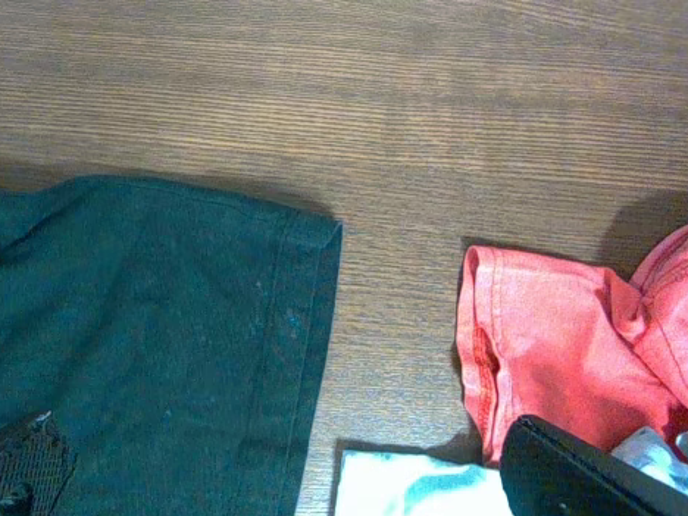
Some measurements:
Prompt: To get my fingers lined up with the red-orange shirt at 552,353, which way and how far do I move sideways?
Response: right by 14.8 centimetres

Prompt: Still short of the red-orange shirt at 552,353 after the jaws advance 9 centimetres straight ahead? Write 1 for yes and 0 for no.
Response: 1

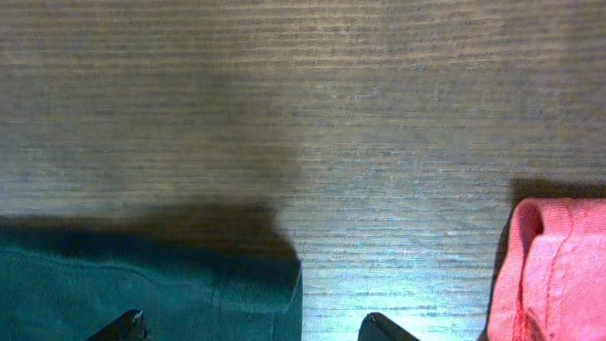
Prompt: To get my fingers lined up with the red-orange cloth at 555,299, which way and how far do I move sideways?
Response: right by 11.1 centimetres

Prompt: Still short of the red-orange cloth at 555,299 after the jaws advance 1 centimetre straight ahead? Write 1 for yes and 0 for no.
Response: 1

